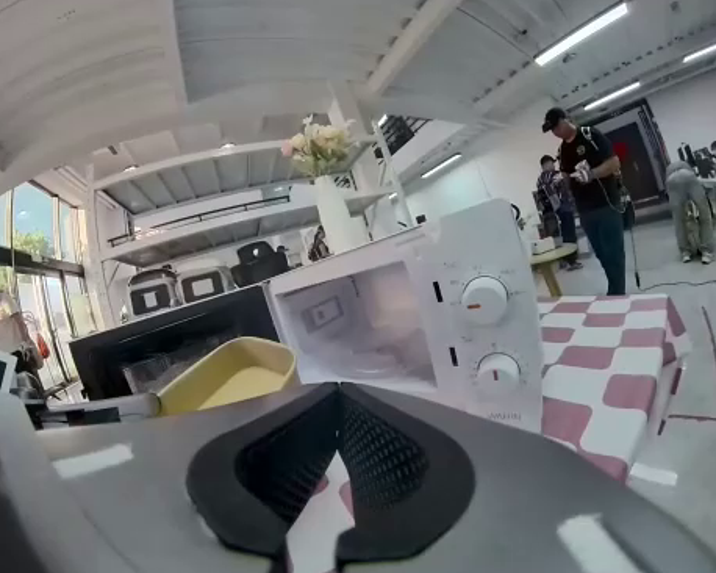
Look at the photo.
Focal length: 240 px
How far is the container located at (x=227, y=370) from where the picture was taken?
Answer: ~9.4 in
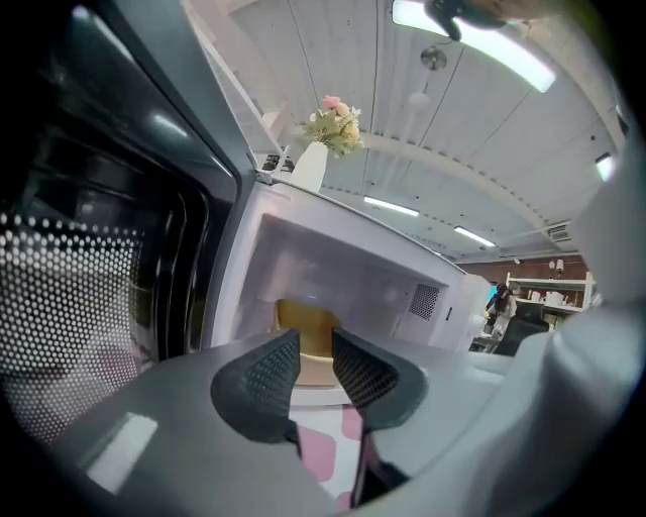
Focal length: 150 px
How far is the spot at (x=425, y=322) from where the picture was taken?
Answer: ~8.4 in
